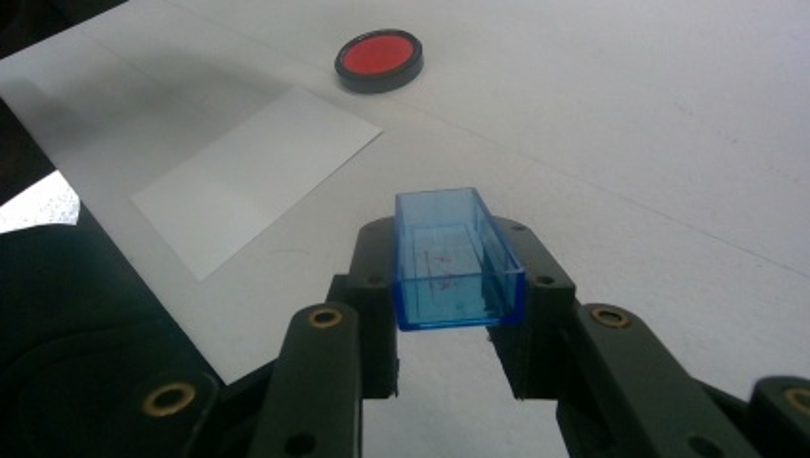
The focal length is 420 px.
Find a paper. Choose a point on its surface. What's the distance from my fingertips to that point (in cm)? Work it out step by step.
Where the fingertips would meet: at (437, 252), depth ≈ 11.2 cm
Paper: at (220, 197), depth ≈ 27.1 cm
Ahead = object depth − fingertip depth = 27.1 − 11.2 = 15.9 cm
Right of the fingertips ≈ -12.9 cm
Down from the fingertips ≈ -2.7 cm
Total distance = √(ahead² + right² + down²) = √(15.9² + (-12.9)² + (-2.7)²) = 20.7 cm
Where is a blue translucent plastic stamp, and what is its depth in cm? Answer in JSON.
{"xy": [459, 275], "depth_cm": 7.9}
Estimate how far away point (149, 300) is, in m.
0.23
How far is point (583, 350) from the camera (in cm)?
6.7
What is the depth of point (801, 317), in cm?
16.9
